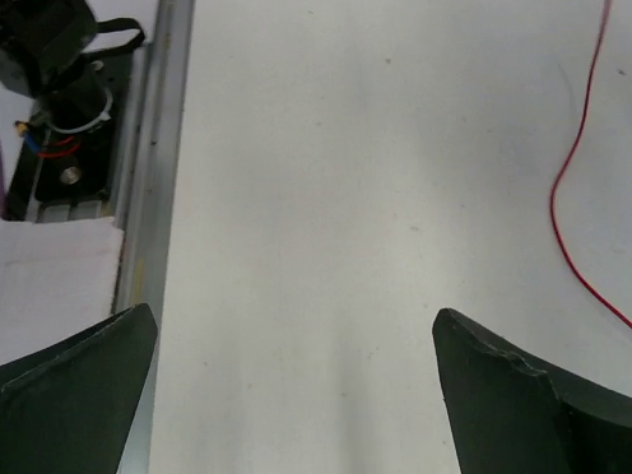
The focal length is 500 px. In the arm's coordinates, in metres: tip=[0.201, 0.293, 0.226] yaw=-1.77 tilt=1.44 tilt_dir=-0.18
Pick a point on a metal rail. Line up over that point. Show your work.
Metal rail: pixel (156, 143)
Spot straight below the gripper: (330, 457)
Offset right in the image: about -0.170 m
Offset up in the image: about 0.293 m
Image right, in the arm's axes = (cos(yaw), sin(yaw)) = (cos(-1.77), sin(-1.77)) = (-0.198, -0.980)
Image up, in the arm's axes = (-sin(yaw), cos(yaw)) = (0.980, -0.198)
Move = offset right * image right + offset up * image up = -0.170 * (-0.198, -0.980) + 0.293 * (0.980, -0.198) = (0.321, 0.109) m
Goal = tip + move = (0.201, 0.293) + (0.321, 0.109) = (0.522, 0.402) m
Length of the move = sqrt(0.321^2 + 0.109^2) = 0.339 m
Lined up to begin with (within 0.02 m)? 0.339 >= 0.02, so no
